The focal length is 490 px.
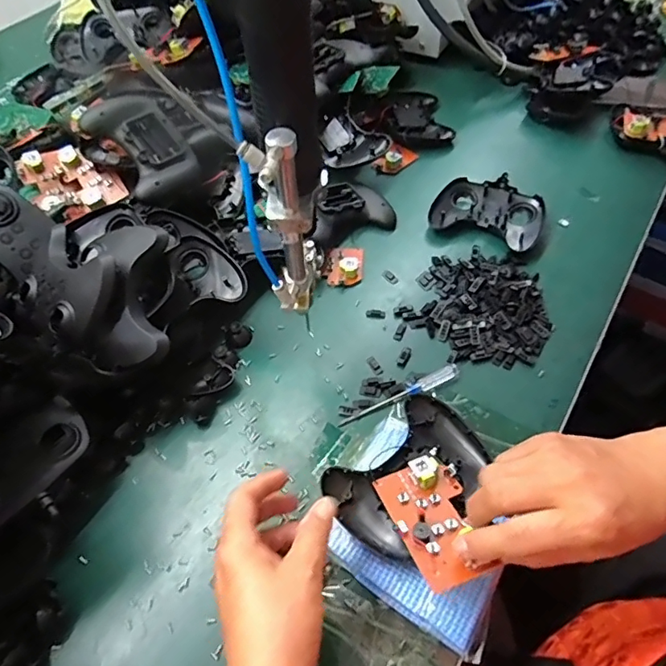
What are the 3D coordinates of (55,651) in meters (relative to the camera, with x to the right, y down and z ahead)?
(-0.196, 0.224, 0.347)

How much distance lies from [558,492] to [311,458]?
0.676 ft

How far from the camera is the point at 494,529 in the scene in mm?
281

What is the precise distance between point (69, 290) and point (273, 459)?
0.22 m

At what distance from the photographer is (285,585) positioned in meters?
0.27

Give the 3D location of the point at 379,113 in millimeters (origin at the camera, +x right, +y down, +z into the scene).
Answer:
(65, -306, 687)

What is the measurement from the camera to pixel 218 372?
1.525 feet

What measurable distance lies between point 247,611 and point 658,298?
119.3 cm

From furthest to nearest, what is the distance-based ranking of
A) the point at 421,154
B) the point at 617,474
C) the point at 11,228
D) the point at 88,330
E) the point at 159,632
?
the point at 421,154, the point at 11,228, the point at 88,330, the point at 159,632, the point at 617,474

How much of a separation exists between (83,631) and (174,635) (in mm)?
68

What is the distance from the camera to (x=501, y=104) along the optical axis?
714 millimetres

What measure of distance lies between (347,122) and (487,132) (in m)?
0.21

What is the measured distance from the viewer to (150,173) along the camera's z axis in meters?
0.55

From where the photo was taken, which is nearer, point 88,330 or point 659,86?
point 88,330

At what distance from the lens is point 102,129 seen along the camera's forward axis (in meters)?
0.53

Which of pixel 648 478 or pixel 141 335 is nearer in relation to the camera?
pixel 648 478

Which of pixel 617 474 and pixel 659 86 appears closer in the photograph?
pixel 617 474

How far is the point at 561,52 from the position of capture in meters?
0.73

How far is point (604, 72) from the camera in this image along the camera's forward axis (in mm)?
680

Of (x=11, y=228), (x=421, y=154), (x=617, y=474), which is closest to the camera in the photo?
(x=617, y=474)

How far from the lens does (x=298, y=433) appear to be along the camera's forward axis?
43.6cm

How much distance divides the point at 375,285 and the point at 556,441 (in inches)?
10.62

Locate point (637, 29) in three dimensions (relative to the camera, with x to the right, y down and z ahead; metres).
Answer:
(0.473, -0.472, 0.765)
